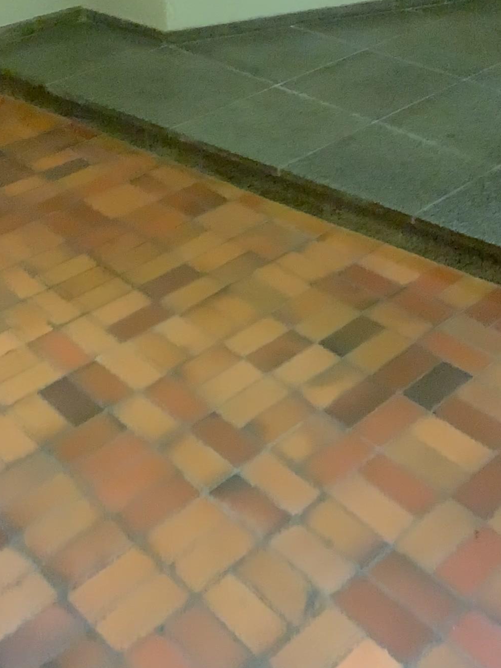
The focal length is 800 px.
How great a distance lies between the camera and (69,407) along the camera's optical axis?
217cm

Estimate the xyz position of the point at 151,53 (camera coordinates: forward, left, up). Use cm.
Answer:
(386, 47, 134)

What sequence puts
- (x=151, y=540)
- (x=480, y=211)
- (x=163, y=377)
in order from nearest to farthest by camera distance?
(x=151, y=540)
(x=163, y=377)
(x=480, y=211)

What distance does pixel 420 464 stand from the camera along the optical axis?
6.51ft

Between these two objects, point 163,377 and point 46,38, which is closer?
point 163,377

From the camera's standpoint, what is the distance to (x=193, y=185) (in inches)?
123

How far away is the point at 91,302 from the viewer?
2.56m

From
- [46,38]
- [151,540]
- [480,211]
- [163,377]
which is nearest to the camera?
[151,540]

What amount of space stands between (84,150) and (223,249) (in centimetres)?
99

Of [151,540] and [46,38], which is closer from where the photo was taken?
[151,540]

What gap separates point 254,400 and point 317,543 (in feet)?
1.63

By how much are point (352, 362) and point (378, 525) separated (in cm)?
58

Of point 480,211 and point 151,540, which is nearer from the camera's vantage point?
point 151,540

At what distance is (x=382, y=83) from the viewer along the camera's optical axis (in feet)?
11.5

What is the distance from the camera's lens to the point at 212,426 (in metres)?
2.11

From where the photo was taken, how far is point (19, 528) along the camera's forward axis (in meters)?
1.85

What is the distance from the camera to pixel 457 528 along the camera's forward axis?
183cm

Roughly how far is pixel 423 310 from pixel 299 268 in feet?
1.44

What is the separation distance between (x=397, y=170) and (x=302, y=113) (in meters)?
0.60

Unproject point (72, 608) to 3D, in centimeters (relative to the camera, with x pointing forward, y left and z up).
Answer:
(168, 38, -58)

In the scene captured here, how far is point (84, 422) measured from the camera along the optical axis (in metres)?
2.13

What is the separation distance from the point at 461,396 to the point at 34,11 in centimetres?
307

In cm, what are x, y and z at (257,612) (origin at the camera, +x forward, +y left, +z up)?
(167, -2, -58)
